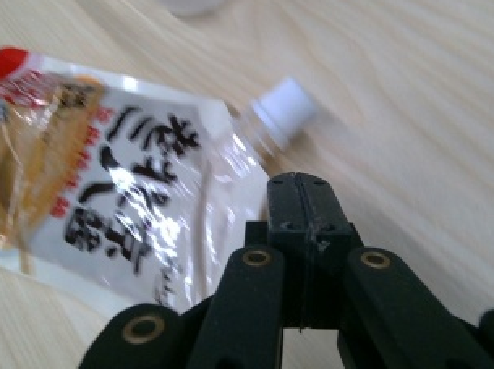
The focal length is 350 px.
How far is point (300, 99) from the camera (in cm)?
13.9
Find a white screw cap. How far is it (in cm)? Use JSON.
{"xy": [285, 107], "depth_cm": 13.7}
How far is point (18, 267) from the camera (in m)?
0.143
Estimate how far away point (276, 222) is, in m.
0.078
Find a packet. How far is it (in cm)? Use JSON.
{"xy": [93, 178], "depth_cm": 14.6}
